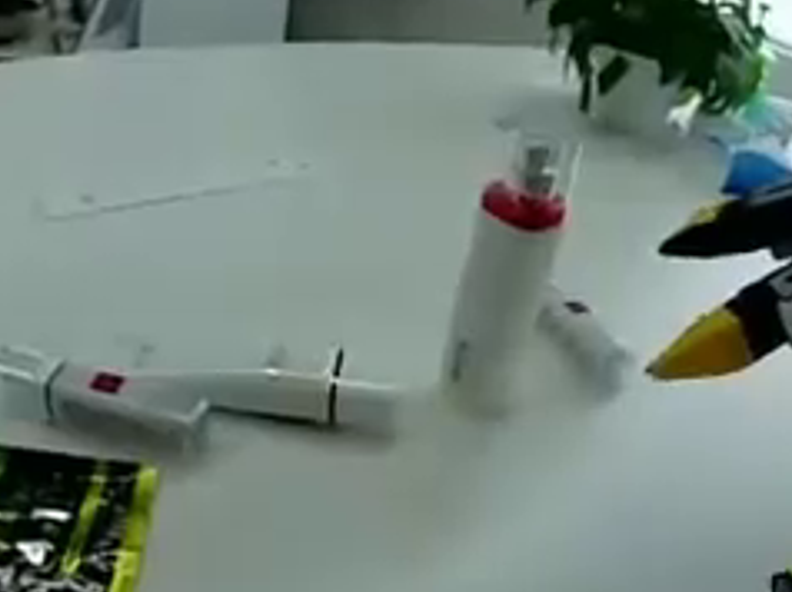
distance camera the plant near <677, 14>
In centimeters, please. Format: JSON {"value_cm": 92.3}
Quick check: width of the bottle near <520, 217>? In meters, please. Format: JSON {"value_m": 0.045}
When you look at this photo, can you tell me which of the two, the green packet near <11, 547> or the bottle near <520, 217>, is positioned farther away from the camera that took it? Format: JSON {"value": "bottle"}
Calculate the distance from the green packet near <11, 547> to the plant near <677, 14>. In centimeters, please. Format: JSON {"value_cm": 104.4}
